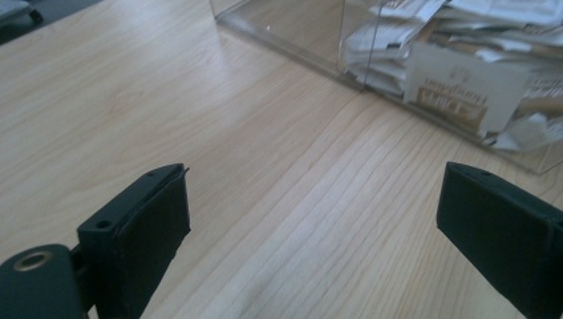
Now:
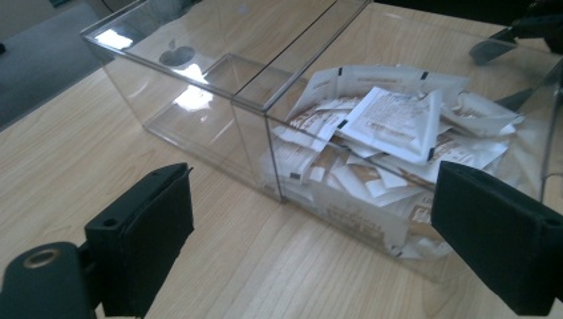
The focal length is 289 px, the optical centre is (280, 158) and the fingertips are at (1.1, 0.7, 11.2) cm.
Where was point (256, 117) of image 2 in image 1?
out of view
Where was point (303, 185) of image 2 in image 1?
[397, 62]
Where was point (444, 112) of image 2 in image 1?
out of view
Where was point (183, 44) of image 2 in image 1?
out of view
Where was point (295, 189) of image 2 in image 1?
[385, 68]
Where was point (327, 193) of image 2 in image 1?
[431, 58]
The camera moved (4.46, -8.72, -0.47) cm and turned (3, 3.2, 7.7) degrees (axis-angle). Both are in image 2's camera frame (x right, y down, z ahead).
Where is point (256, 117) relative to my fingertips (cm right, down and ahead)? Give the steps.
Same point in image 1: out of view, so can't triangulate
Depth by eye: about 16.9 cm
Right of the camera = (x - centre x) * depth / focal length = (256 - 280) * 16.9 / 289 = -1.4 cm
Down from the camera = (y - centre y) * depth / focal length = (117 - 158) * 16.9 / 289 = -2.4 cm
From the fingertips = (right, down, depth) - fingertips = (-1.4, -2.4, 16.9) - (1.1, 0.7, 11.2) = (-2.5, -3.1, 5.7) cm
If I closed now, would that point be between the fingertips? no
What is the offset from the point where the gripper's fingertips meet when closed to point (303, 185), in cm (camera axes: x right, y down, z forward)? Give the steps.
Same point in image 1: (397, 62)
Lens distortion: small
With the camera's turn undone = (397, 62) rotated by (-3, -3.2, -7.7) degrees = (365, 67)
Parallax in y = 67 - 185 = -118 px
Pixels from centre = 67 - 158 = -91 px
Depth = (focal length * move down - pixels from centre * move ahead) / parallax = (289 * (-8.72) - (-91) * (-0.47)) / (-118) = (-2520.08 - 42.77) / (-118) = -2562.85 / (-118) = 21.7 cm
Right of the camera = (x - centre x) * depth / focal length = (303 - 280) * 21.7 / 289 = 1.7 cm
Down from the camera = (y - centre y) * depth / focal length = (185 - 158) * 21.7 / 289 = 2.0 cm
From the fingertips = (right, down, depth) - fingertips = (1.7, 2.0, 21.7) - (1.1, 0.7, 11.2) = (0.6, 1.3, 10.5) cm
If I closed now, would that point be between the fingertips? no
